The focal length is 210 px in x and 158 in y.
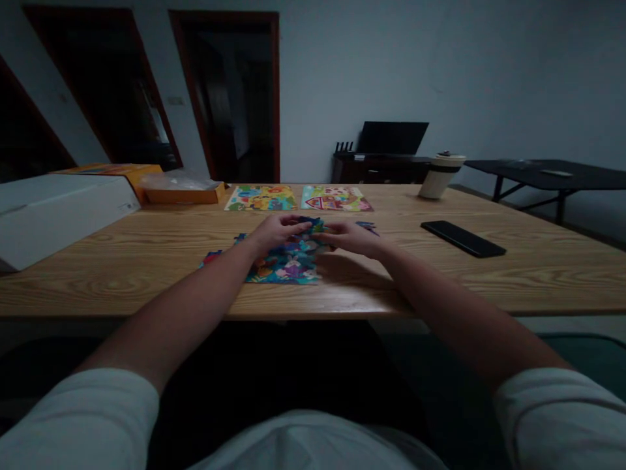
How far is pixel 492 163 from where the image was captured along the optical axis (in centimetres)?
172.2

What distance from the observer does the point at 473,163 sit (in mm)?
1630

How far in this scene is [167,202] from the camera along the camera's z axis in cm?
63.9

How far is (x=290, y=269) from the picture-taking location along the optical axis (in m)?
0.389

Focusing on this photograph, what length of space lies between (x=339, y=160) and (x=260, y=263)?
2611 millimetres

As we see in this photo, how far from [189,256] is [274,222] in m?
0.209

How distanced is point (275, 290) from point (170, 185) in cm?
51.7

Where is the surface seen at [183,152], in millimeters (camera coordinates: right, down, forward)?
(-1498, -1267, 2194)

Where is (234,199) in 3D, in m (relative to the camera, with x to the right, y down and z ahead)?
(-0.279, -0.165, 0.695)

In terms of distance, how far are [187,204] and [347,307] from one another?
628mm

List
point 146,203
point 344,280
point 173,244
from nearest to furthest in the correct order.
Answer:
point 344,280, point 173,244, point 146,203

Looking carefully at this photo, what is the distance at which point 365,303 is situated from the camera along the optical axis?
334 millimetres

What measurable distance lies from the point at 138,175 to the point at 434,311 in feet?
2.831

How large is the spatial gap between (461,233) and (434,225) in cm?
6.3

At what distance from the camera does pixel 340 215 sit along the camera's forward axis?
61.6 cm

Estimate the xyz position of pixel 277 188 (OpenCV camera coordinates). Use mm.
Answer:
(-151, -257, 849)

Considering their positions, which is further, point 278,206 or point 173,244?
point 278,206

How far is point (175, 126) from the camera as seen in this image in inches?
81.27

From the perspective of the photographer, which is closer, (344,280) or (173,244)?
(344,280)

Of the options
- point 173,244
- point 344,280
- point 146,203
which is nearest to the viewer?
point 344,280

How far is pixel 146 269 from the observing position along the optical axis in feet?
1.147

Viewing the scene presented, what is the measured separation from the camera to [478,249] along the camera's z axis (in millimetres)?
516
